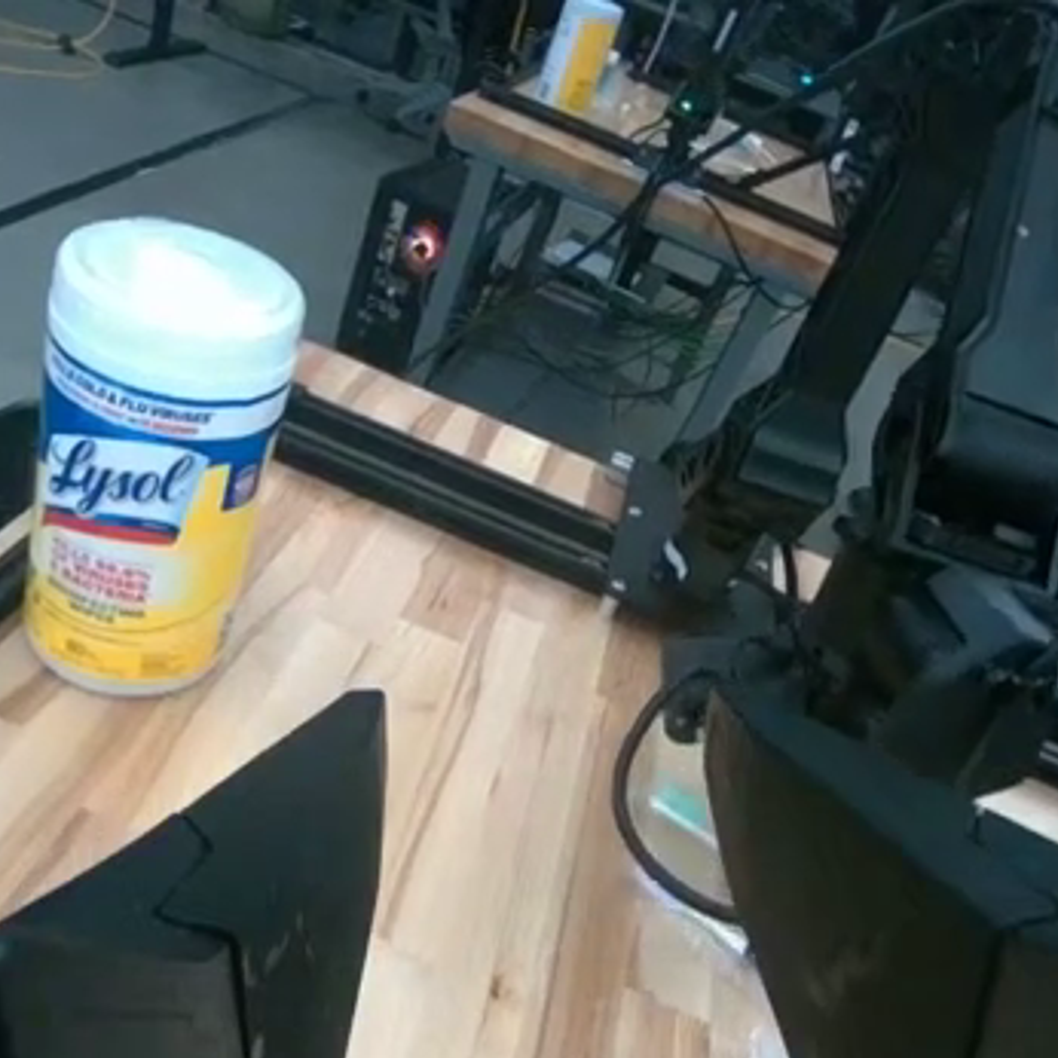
Query: Teleop here, how wide is the yellow-and-white wipes canister so I can set the jaws?
1: 24.0 cm
2: 15.1 cm
3: 38.2 cm
4: 9.5 cm
Result: 4
Query: Can you estimate how long the yellow-and-white wipes canister is?
1: 11.4 cm
2: 22.8 cm
3: 5.7 cm
Result: 2
Query: How far does the yellow-and-white wipes canister lie from the point of view of this shot?
1: 41.6 cm
2: 81.7 cm
3: 160.5 cm
Result: 1
